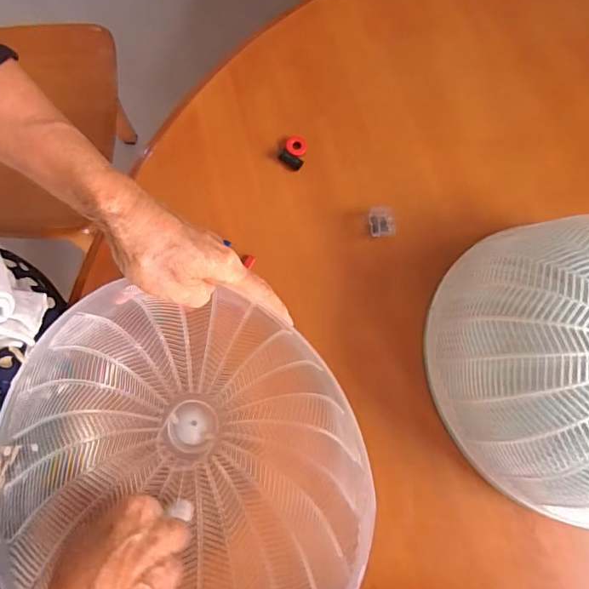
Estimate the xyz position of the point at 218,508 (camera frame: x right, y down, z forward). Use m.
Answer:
(-0.067, 0.171, 0.440)

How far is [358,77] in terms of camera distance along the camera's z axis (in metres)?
0.533

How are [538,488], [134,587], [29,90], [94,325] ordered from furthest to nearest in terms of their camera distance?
1. [538,488]
2. [94,325]
3. [134,587]
4. [29,90]

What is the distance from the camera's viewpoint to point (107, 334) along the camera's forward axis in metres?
0.386

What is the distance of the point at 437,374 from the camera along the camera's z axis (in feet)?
1.505

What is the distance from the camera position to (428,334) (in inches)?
18.33

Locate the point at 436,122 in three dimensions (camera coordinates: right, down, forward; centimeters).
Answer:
(15.5, -19.5, 54.6)

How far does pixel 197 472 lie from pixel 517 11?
614 mm

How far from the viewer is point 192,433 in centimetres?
44.2

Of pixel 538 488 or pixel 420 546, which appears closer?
pixel 538 488

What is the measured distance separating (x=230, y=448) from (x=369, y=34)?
0.464 metres

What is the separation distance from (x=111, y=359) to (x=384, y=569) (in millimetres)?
285

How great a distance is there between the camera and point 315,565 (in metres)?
0.403

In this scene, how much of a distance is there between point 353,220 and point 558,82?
302mm

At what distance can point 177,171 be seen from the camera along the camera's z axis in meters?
0.493

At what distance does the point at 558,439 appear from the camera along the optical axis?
0.385 meters

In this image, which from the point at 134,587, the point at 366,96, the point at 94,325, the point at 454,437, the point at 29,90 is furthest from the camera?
the point at 366,96

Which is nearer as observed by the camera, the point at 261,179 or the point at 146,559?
the point at 146,559

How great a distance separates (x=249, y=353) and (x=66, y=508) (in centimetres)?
18.1

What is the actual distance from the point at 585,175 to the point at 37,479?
1.948 feet

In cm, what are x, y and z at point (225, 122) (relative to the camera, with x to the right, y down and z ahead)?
(-7.5, -18.6, 49.7)

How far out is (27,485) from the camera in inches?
14.16

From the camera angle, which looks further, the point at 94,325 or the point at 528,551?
the point at 528,551
